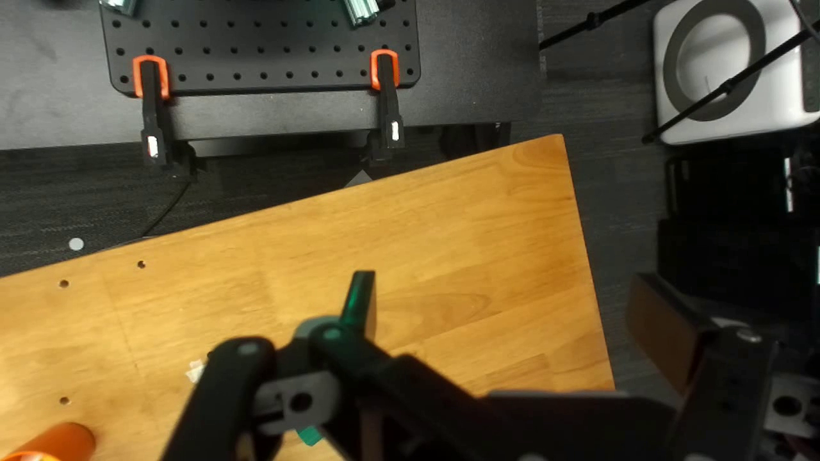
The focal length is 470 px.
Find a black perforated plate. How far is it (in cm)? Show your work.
Pixel: (237, 45)
Edges: (106, 48), (417, 44)
Apparent size = sqrt((417 - 106)^2 + (48 - 44)^2) = 311 px
Physical size ≈ 30.2 cm
Depth = focal length * physical size / apparent size = 470 * 30.2 / 311 = 45.6 cm
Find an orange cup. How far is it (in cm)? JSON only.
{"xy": [72, 437], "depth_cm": 49.9}
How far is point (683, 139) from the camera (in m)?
1.41
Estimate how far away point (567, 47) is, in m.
1.47
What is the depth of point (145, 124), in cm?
42.0
